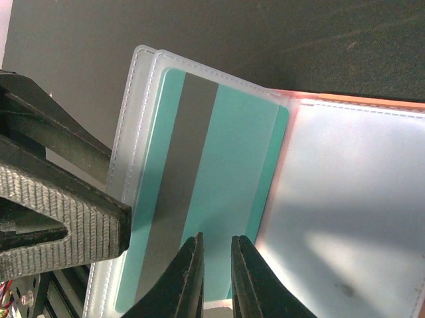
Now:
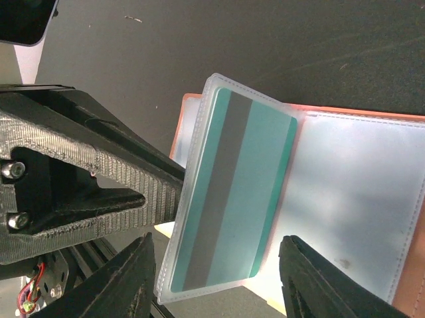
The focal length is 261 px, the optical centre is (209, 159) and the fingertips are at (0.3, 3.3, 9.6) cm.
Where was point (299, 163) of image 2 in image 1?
[292, 164]
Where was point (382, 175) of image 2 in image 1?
[398, 183]
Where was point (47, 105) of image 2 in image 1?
out of view
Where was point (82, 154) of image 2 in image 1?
out of view
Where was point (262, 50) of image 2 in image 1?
[250, 25]
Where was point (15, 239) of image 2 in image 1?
out of view
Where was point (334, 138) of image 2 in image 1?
[337, 134]
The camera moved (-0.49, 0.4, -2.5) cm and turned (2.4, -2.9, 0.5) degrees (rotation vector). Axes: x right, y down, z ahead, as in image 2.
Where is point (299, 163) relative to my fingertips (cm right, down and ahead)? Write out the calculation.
In image 1: (292, 164)
Lens distortion: small
Corrected for the turn = (292, 164) rotated by (-2.4, 2.9, -0.5) degrees = (307, 174)
Disparity in y = 174 - 163 = 11 px
Pixels from centre = 174 - 159 = 15 px
Depth = (focal length * move down - pixels from centre * move ahead) / disparity = (261 * 0.4 - 15 * (-2.5)) / 11 = (104.4 - (-37.5)) / 11 = 141.9 / 11 = 12.9 cm
Right of the camera = (x - centre x) * depth / focal length = (299 - 209) * 12.9 / 261 = 4.4 cm
Down from the camera = (y - centre y) * depth / focal length = (163 - 159) * 12.9 / 261 = 0.2 cm
From the fingertips = (right, down, depth) - fingertips = (4.4, 0.2, 12.9) - (0.3, 3.3, 9.6) = (4.1, -3.1, 3.3) cm
Would the fingertips close on that exact spot? no
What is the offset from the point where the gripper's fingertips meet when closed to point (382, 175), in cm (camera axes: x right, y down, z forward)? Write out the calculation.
In image 1: (398, 183)
Lens distortion: small
Corrected for the turn = (398, 183) rotated by (-2.4, 2.9, -0.5) degrees = (420, 193)
Disparity in x = 420 - 382 = 38 px
Pixels from centre = 420 - 209 = 211 px
Depth = (focal length * move right - pixels from centre * move ahead) / disparity = (261 * (-0.49) - 211 * (-2.5)) / 38 = (-127.89 - (-527.5)) / 38 = 399.61 / 38 = 10.5 cm
Right of the camera = (x - centre x) * depth / focal length = (382 - 209) * 10.5 / 261 = 7.0 cm
Down from the camera = (y - centre y) * depth / focal length = (175 - 159) * 10.5 / 261 = 0.6 cm
From the fingertips = (right, down, depth) - fingertips = (7.0, 0.6, 10.5) - (0.3, 3.3, 9.6) = (6.7, -2.7, 0.9) cm
Would the fingertips close on that exact spot? no
